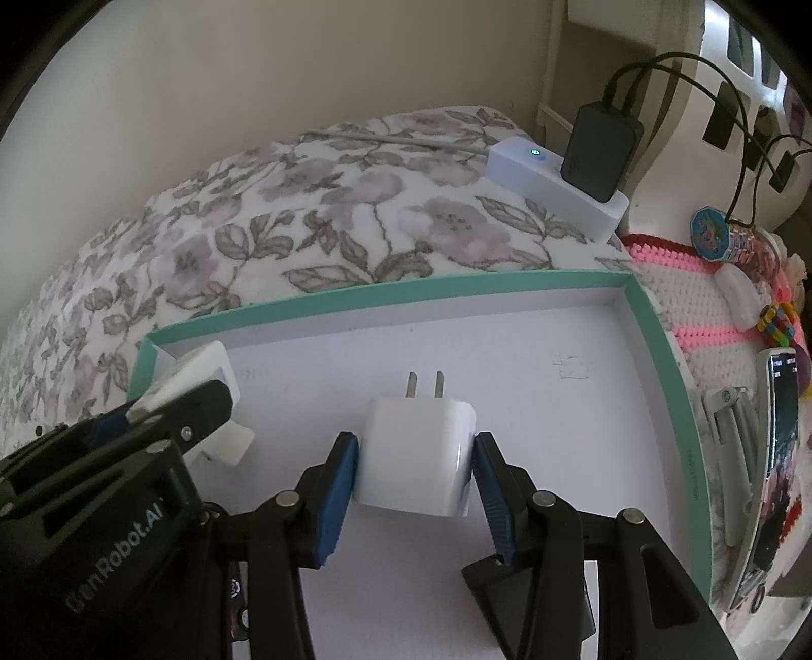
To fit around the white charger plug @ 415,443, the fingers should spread 4cm.
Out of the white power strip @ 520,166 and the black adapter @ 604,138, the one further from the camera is the white power strip.
